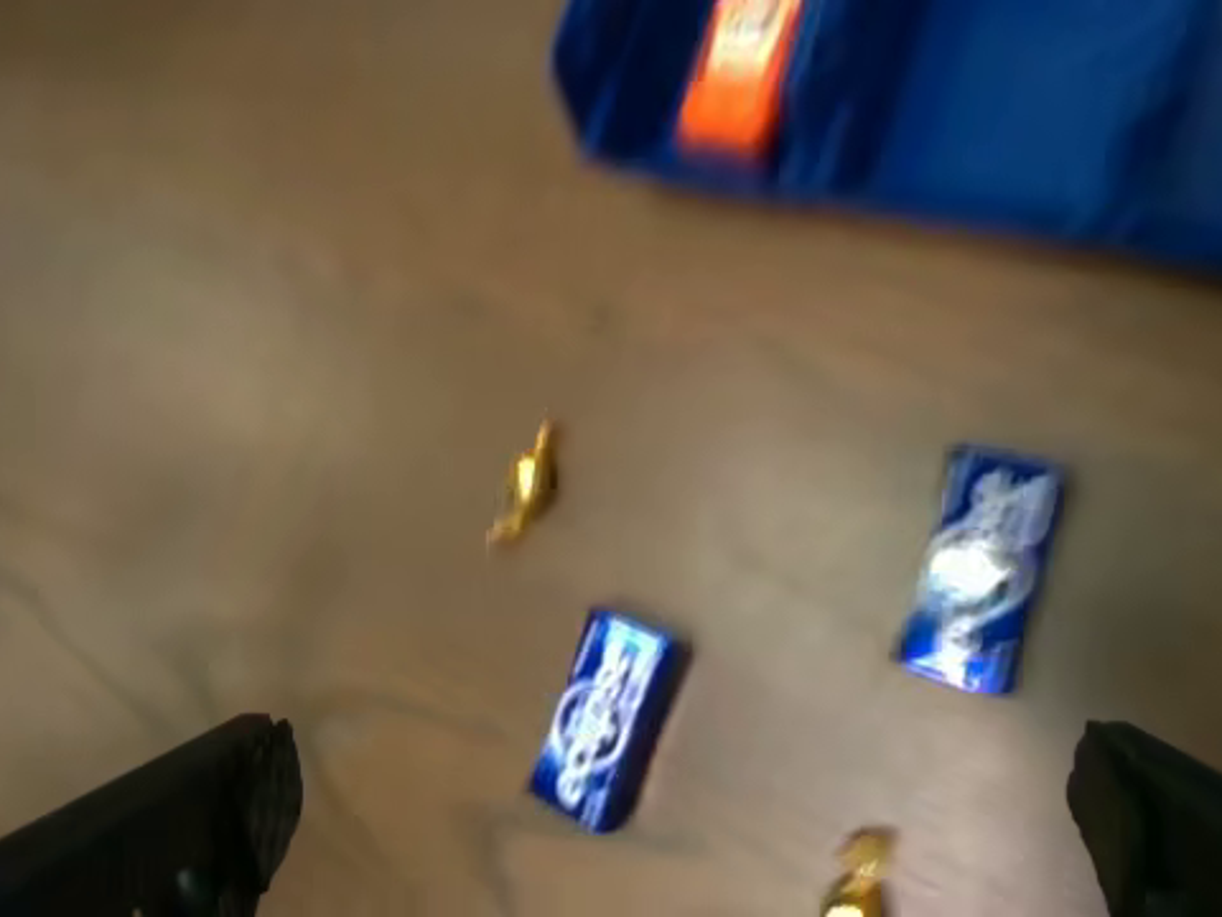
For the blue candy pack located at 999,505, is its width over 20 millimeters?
Yes.
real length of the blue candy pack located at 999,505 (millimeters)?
76
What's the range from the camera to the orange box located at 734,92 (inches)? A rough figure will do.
12
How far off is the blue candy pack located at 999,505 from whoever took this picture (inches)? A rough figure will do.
10
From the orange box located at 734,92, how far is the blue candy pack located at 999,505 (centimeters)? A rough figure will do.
17
